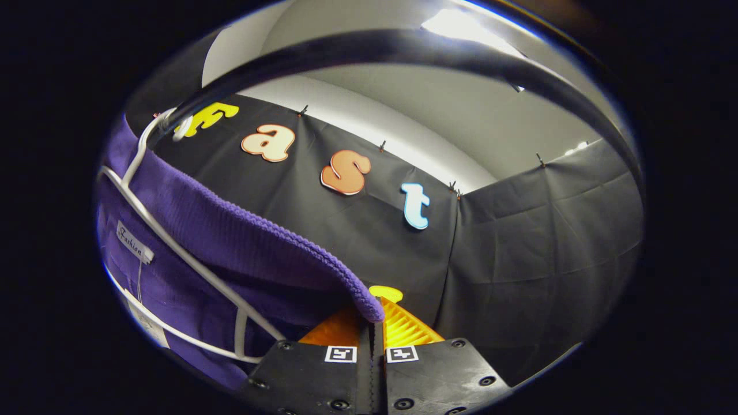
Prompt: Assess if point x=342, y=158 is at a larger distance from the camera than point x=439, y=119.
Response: No.

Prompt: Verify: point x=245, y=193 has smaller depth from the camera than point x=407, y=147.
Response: Yes.

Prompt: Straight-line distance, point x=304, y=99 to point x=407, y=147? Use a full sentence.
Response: The 3D distance between point x=304, y=99 and point x=407, y=147 comes to 95.5 cm.

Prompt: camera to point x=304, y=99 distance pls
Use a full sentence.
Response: From the lens, point x=304, y=99 is about 111.7 cm away.

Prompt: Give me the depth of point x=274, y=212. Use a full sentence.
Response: The range from the camera to point x=274, y=212 is 55.7 cm.

